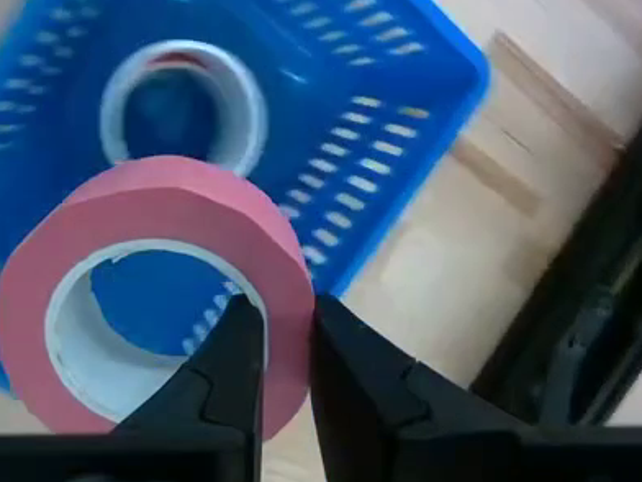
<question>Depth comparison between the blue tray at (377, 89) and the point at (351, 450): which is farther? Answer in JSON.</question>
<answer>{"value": "blue tray at (377, 89)"}</answer>
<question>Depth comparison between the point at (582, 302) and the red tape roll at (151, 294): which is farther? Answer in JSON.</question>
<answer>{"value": "point at (582, 302)"}</answer>
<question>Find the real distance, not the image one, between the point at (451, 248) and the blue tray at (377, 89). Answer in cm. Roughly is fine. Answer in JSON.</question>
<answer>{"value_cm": 8}</answer>
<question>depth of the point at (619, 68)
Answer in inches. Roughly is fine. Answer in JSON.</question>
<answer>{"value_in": 10}</answer>
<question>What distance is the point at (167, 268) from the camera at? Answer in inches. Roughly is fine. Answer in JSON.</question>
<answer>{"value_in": 7}</answer>
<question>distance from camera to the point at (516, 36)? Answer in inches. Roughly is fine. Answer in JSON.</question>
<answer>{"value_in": 9}</answer>
